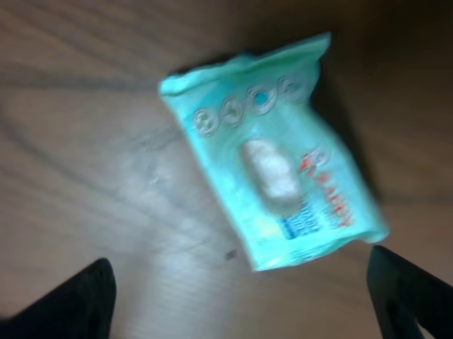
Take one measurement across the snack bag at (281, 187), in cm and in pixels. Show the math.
Real span ≈ 11.3 cm
Endpoints: (241, 56), (304, 262)
Apparent span = √((304 − 241)² + (262 − 56)²) = 215 px
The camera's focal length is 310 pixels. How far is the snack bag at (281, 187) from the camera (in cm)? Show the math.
Distance = focal length × real span / apparent span = 310 × 11.3 / 215 = 16.3 cm
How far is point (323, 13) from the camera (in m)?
0.155
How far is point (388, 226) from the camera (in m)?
0.190
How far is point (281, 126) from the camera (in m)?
0.148
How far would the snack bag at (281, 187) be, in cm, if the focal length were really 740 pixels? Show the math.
Distance = focal length × real span / apparent span = 740 × 11.3 / 215 = 38.9 cm
